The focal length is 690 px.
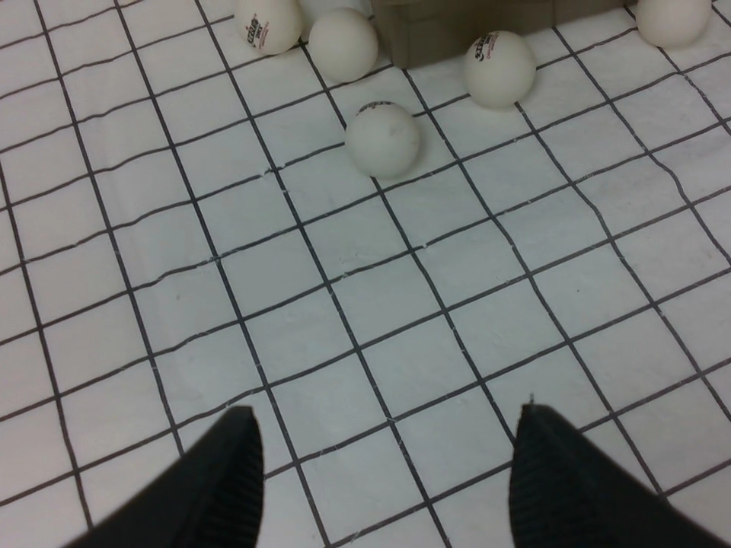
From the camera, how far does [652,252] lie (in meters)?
0.355

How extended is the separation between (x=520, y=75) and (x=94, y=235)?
0.247 metres

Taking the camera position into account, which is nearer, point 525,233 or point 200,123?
point 525,233

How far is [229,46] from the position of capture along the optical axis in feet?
1.408

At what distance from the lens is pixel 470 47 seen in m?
0.381

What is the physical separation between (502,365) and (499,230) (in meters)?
0.075

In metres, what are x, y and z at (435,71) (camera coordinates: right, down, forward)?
(0.042, -0.121, 0.413)

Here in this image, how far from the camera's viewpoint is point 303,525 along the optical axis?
30.5 cm

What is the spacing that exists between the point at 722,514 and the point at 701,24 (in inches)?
10.59

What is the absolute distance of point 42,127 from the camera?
409 millimetres

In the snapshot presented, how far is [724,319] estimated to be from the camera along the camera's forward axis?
0.338 metres

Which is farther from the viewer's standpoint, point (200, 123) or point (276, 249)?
point (200, 123)

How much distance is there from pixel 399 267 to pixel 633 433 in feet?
0.452

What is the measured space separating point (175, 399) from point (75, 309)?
0.247 feet

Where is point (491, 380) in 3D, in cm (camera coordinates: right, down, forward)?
(6.1, 5.2, 33.0)

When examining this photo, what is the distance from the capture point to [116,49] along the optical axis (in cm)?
43.2

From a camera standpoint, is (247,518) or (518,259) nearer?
(247,518)

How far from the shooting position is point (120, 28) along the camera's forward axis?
0.439m

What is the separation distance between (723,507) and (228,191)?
289 millimetres

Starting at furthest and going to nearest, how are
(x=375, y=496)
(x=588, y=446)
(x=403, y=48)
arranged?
(x=403, y=48)
(x=375, y=496)
(x=588, y=446)

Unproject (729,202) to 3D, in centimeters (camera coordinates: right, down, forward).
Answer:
(19.4, -3.8, 36.6)

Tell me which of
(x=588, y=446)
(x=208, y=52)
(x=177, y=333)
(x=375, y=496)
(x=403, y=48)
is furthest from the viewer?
(x=208, y=52)

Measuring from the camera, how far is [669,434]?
12.42 inches
